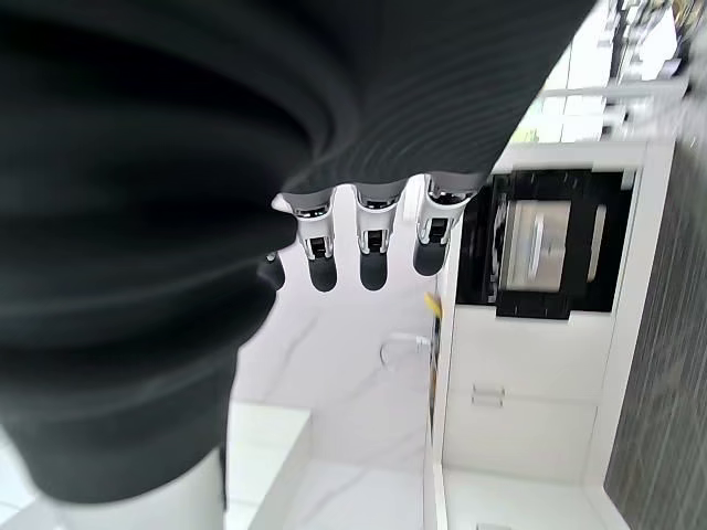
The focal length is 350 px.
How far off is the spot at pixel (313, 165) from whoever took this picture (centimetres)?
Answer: 7.6 cm
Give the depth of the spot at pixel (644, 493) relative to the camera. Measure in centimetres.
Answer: 114.6 cm
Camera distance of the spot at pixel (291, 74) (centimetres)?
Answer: 5.9 cm
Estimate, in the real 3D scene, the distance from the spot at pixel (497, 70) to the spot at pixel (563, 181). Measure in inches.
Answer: 47.9 in
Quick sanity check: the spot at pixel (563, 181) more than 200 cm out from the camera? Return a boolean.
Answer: false
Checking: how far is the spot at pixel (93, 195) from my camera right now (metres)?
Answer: 0.048 m
